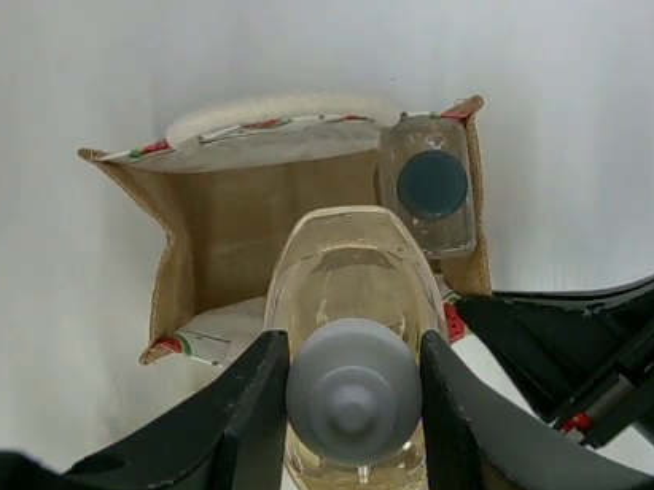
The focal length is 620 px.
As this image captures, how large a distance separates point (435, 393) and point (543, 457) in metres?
0.04

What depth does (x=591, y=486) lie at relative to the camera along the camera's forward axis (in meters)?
0.06

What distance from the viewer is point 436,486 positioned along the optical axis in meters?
0.11

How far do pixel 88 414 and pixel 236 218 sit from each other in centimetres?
19.4

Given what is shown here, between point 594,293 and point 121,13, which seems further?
point 121,13

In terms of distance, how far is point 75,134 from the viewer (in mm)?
504

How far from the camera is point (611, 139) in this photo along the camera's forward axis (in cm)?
48.8

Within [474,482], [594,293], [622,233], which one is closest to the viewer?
[474,482]

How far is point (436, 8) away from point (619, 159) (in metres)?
0.19

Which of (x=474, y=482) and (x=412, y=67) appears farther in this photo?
(x=412, y=67)

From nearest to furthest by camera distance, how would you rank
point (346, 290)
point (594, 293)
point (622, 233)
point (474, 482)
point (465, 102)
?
point (474, 482) → point (346, 290) → point (594, 293) → point (465, 102) → point (622, 233)

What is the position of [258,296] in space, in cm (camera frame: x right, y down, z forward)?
(-5.3, 4.1, 48.8)

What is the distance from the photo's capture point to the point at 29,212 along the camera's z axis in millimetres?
502

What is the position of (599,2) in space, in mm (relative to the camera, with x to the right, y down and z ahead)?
(219, -195, 494)

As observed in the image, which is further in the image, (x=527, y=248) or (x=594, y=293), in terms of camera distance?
(x=527, y=248)

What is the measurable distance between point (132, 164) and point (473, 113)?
19.4 cm

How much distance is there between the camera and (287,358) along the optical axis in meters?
0.13

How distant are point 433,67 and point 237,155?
0.18 meters

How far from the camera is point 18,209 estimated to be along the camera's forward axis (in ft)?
1.65

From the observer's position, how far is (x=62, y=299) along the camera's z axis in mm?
497

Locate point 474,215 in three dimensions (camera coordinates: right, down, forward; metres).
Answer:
(0.080, -0.016, 0.333)

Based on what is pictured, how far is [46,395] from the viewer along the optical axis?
0.49 m
